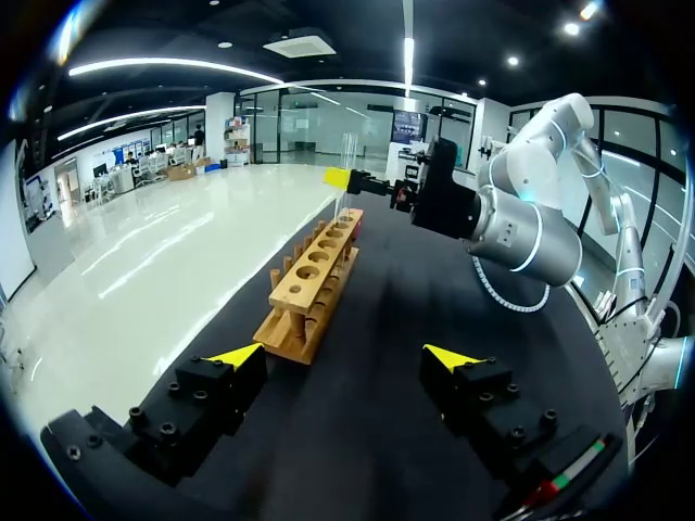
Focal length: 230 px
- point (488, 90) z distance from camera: 320 centimetres.
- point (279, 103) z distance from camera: 492 centimetres.
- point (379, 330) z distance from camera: 28 centimetres.
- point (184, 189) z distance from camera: 395 centimetres.
